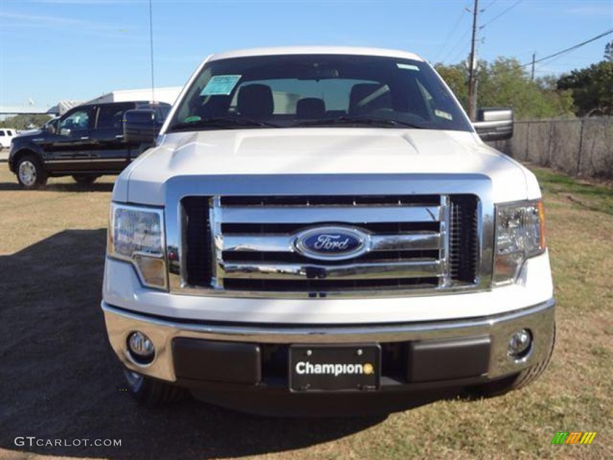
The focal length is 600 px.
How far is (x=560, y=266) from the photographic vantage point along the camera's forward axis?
5.92 meters

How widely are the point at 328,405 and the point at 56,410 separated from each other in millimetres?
1581

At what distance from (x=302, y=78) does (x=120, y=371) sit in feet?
7.30

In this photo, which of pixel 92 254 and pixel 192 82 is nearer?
pixel 192 82

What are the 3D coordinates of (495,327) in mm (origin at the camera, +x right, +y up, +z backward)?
(746, -384, -2352)

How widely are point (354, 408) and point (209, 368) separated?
641mm

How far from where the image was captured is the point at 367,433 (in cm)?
289

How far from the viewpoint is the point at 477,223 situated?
2.35m

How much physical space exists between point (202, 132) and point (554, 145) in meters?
16.5

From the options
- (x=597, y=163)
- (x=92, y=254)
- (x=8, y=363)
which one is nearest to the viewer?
(x=8, y=363)

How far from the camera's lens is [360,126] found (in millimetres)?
3354

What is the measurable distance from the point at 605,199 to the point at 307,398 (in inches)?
405

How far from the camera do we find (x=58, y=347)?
13.1 feet

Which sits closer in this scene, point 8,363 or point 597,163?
point 8,363

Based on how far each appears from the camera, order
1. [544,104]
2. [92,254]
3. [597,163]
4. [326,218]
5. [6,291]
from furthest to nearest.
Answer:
[544,104] > [597,163] > [92,254] > [6,291] > [326,218]

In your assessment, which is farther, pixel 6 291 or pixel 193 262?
pixel 6 291

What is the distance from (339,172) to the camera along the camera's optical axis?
92.0 inches

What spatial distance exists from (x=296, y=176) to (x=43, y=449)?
5.86 ft

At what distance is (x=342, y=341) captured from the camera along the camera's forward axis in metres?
2.27

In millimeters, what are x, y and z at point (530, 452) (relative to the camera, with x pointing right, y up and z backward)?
(1002, -997, -2668)

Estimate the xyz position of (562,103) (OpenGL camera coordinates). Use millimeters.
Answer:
(21139, 10409, -49156)

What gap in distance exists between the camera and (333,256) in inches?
90.0

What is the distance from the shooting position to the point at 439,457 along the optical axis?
2652 millimetres
